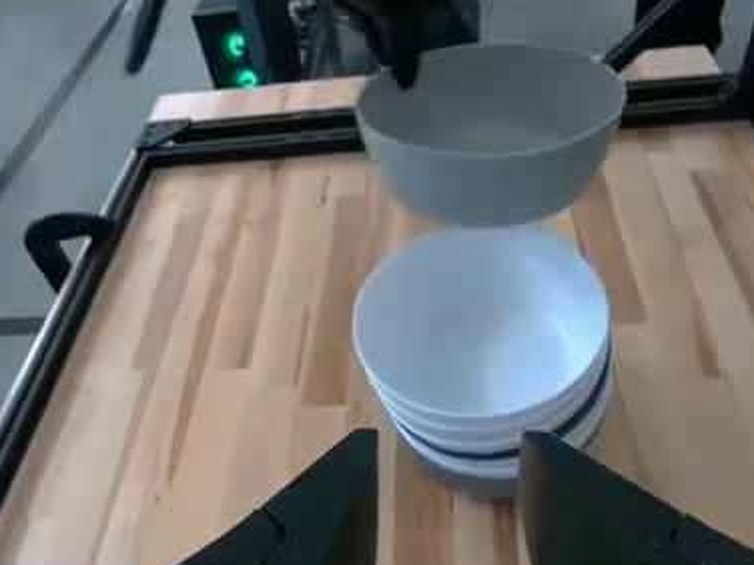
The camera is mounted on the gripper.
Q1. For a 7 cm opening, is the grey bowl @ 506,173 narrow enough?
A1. no

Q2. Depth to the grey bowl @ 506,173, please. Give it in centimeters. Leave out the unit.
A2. 35.1

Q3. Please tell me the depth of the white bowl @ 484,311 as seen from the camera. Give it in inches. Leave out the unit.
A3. 17.4

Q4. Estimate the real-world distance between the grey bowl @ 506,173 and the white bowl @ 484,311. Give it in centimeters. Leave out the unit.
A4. 11.5

